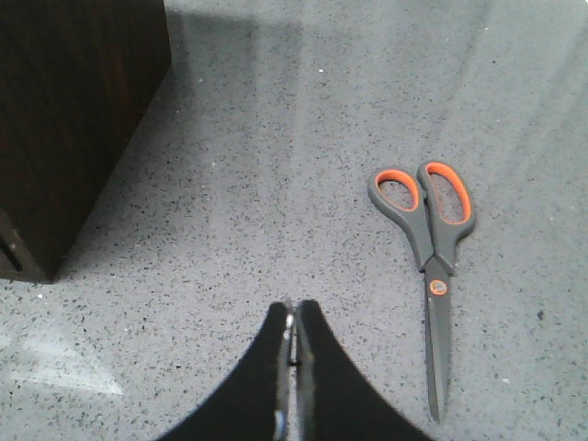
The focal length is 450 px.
the scissors @ (434, 234) z distance from camera: 31.7cm
left or right the scissors @ (434, 234): Right
